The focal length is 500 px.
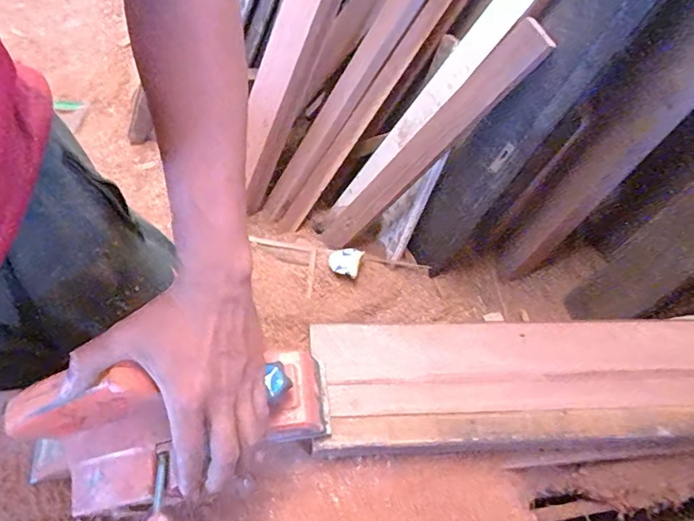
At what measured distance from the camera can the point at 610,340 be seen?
585 millimetres

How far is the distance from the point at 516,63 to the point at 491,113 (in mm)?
123

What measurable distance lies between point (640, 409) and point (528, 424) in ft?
0.443

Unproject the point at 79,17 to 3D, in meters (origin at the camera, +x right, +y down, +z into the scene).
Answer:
(-1.079, -0.979, 2.026)

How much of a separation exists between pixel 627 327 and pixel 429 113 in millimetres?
751

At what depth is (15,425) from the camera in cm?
39.8

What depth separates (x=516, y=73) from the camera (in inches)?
40.95

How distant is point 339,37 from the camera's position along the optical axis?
154.9 centimetres

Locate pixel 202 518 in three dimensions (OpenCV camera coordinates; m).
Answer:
(-0.136, 0.242, 0.472)

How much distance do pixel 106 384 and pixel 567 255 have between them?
1.311m

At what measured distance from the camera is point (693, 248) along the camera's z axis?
3.794ft

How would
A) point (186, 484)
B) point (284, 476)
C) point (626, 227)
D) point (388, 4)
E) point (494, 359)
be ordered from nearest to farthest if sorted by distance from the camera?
point (186, 484) < point (284, 476) < point (494, 359) < point (626, 227) < point (388, 4)

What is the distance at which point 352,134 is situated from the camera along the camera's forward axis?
149.2 cm

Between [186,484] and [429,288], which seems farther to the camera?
[429,288]

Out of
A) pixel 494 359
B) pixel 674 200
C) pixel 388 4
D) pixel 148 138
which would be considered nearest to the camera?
pixel 494 359

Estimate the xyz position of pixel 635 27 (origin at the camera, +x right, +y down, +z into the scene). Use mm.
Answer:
(486, -393, 848)

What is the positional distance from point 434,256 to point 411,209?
150 millimetres

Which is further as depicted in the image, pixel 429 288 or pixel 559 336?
pixel 429 288

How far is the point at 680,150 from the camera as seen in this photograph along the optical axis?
101.1cm

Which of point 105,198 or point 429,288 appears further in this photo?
point 429,288

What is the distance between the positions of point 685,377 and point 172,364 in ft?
1.858

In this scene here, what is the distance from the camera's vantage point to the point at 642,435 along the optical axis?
544mm

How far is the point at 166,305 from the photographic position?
14.17 inches
